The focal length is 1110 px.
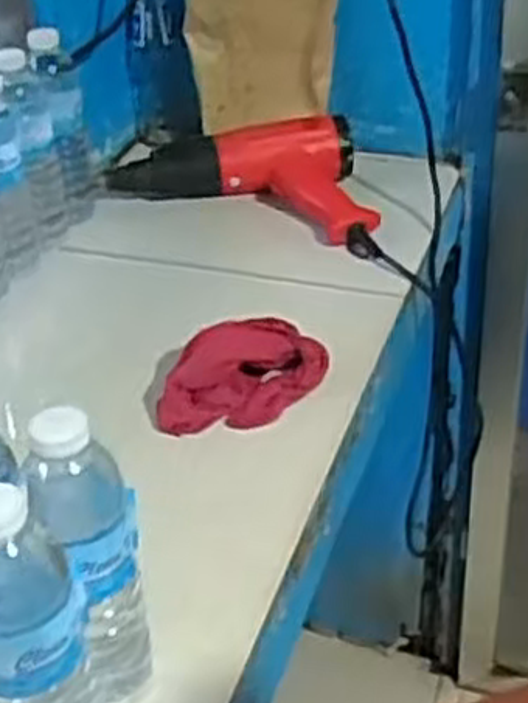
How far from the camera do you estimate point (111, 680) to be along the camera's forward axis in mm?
663

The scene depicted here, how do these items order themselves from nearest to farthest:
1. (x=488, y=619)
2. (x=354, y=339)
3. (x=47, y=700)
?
(x=47, y=700), (x=354, y=339), (x=488, y=619)

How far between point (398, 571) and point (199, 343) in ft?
2.685

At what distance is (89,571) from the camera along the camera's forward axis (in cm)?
60.2

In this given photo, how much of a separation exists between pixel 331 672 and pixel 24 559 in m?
1.214

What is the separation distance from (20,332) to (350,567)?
71.5cm

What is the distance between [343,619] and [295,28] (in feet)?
3.031

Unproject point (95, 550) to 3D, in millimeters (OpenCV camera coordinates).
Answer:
(-91, 108, 604)

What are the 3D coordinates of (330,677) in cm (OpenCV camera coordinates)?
(9.8, 48.6, 167.0)

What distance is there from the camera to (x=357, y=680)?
1.674 metres

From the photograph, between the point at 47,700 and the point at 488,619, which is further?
the point at 488,619

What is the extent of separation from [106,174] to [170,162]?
71 mm

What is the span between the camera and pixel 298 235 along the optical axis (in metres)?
1.147

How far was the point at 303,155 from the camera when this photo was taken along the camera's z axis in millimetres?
1179

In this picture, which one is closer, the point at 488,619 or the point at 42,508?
the point at 42,508

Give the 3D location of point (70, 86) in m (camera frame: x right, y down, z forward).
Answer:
(-0.198, -0.272, 1.126)

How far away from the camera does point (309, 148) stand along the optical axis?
3.870 ft

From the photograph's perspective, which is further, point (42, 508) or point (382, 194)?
point (382, 194)

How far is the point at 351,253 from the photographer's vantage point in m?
1.098

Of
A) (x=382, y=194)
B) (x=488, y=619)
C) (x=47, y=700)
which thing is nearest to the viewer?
(x=47, y=700)

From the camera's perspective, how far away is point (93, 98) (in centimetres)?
127.1

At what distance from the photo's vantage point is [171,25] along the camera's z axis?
1266 millimetres

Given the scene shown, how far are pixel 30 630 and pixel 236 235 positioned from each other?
671 mm
